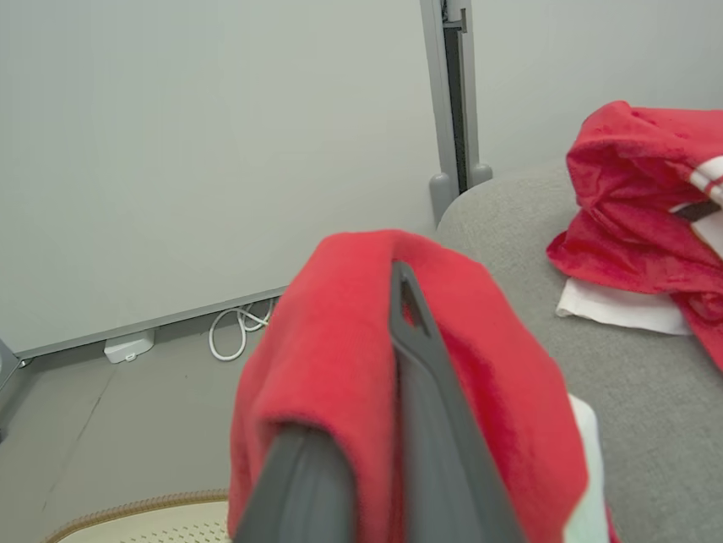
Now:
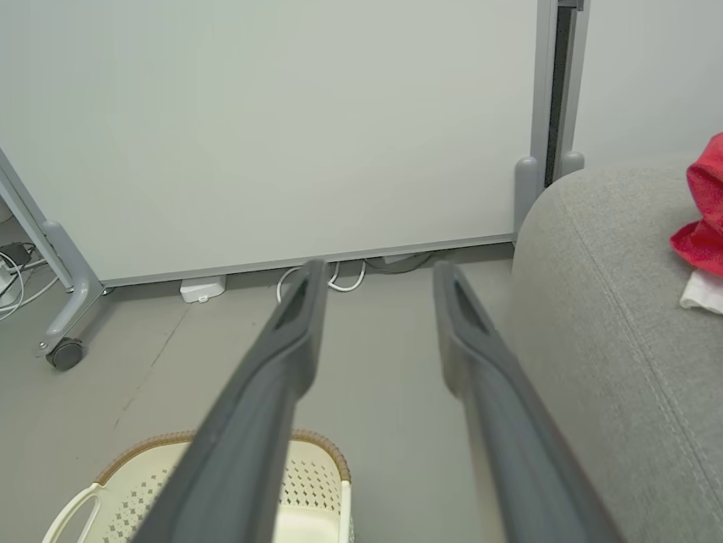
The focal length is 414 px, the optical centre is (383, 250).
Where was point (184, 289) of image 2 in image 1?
[109, 350]
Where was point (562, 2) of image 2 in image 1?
[447, 23]
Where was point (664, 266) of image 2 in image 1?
[543, 276]
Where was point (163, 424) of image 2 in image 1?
[88, 505]
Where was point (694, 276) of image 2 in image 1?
[568, 284]
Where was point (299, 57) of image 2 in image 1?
[194, 100]
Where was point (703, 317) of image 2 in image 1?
[577, 324]
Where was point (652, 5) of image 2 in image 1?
[529, 21]
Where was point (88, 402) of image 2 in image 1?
[9, 488]
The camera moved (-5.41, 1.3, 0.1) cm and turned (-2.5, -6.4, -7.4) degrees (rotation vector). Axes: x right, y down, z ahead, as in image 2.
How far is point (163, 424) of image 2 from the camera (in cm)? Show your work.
In image 1: (88, 505)
Lens distortion: too large to triangulate
Estimated depth ≈ 68.4 cm
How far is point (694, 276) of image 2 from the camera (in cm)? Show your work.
In image 1: (568, 284)
Lens distortion: too large to triangulate
Estimated depth ≈ 28.3 cm
